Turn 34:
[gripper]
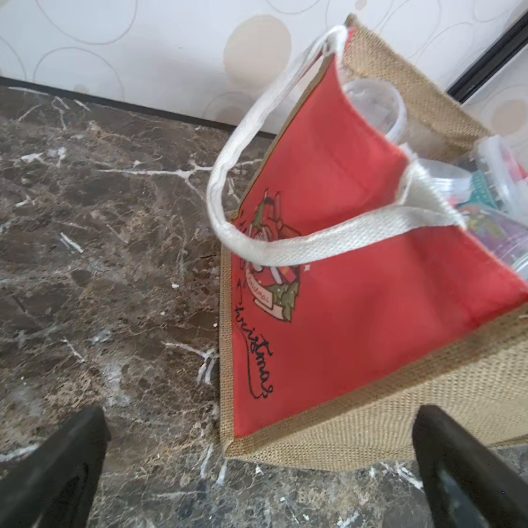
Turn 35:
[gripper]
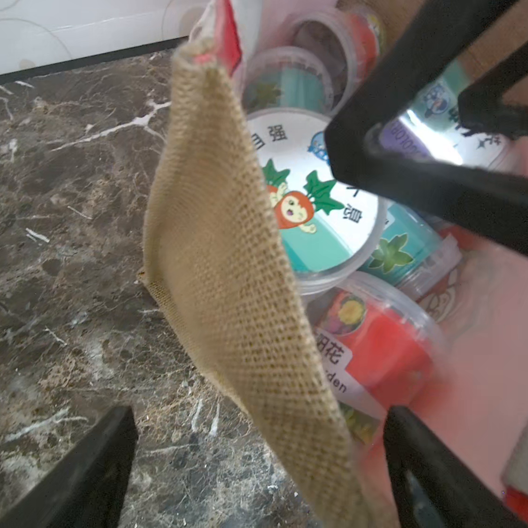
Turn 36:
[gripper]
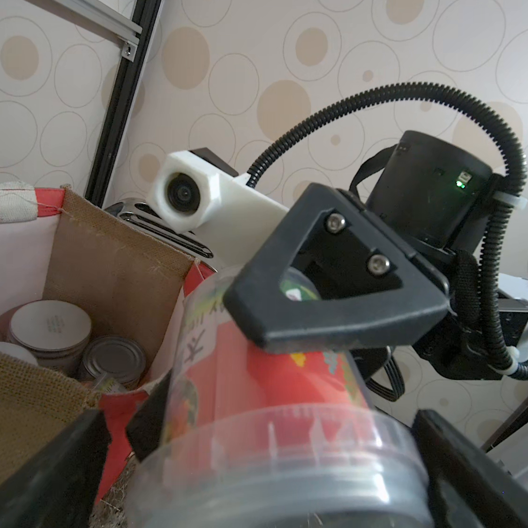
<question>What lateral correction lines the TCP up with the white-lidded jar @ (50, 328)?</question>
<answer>In the left-right direction, the white-lidded jar @ (50, 328) is displaced from the claw by 24.4 centimeters left.</answer>
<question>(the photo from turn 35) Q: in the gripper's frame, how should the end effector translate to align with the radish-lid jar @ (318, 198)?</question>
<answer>To line the gripper up with the radish-lid jar @ (318, 198), it should move 2.6 centimeters right and 4.3 centimeters up.</answer>
